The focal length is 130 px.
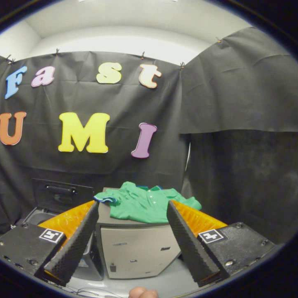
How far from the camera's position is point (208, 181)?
2.663 ft

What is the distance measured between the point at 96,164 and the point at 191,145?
0.721 meters

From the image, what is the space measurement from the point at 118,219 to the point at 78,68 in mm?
1138

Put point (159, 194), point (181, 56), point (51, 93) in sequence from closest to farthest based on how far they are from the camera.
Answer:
point (159, 194), point (51, 93), point (181, 56)

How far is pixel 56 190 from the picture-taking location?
0.526 meters

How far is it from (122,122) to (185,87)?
63.4 cm

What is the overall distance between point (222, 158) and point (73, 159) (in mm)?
985

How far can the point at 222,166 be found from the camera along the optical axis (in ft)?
2.369

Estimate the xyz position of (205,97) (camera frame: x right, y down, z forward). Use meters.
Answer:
(0.396, -0.398, 0.784)

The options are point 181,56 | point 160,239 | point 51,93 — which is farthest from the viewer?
point 181,56

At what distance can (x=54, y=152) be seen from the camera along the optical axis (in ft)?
2.546

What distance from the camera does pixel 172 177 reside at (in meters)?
0.999

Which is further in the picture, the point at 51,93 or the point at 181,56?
the point at 181,56

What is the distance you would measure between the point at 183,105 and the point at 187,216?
103.3cm

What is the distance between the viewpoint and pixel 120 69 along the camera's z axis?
2.741ft

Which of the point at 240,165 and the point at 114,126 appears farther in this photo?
the point at 114,126

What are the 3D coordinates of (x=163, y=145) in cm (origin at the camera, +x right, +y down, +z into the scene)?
(10.6, -3.3, 98.5)

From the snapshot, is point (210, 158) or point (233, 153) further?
point (210, 158)

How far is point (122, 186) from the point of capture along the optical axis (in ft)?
1.766

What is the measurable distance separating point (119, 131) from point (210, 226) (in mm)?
881

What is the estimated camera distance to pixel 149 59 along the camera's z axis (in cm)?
89.8

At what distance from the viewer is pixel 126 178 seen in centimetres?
95.2

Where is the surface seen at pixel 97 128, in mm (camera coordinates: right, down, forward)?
(-349, -161, 848)
